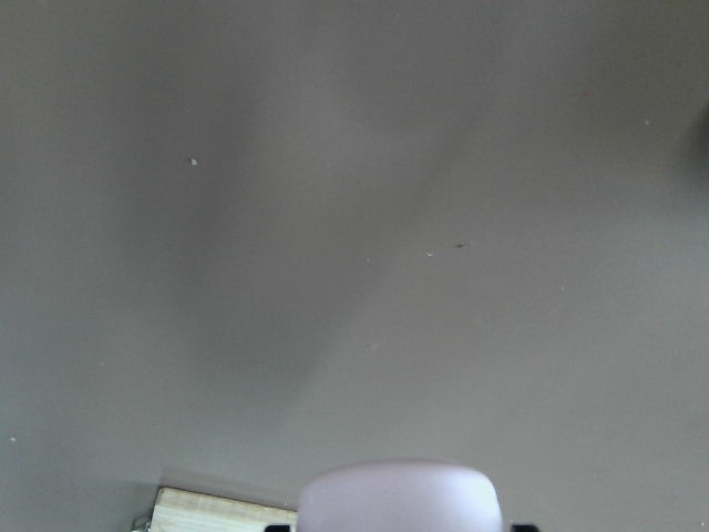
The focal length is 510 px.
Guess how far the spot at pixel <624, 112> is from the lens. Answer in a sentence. The camera is separated from the spot at pixel <624, 112> by 223 mm.
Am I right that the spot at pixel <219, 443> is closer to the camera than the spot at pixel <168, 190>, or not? No.
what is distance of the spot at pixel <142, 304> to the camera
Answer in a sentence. The camera sees the spot at pixel <142, 304> at a depth of 310 mm.
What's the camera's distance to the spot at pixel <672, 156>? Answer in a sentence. Looking through the camera, the spot at pixel <672, 156> is about 236 mm away.
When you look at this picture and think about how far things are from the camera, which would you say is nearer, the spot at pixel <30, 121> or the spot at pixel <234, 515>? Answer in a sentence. When the spot at pixel <30, 121> and the spot at pixel <234, 515> are compared by distance to the camera, the closer is the spot at pixel <30, 121>.
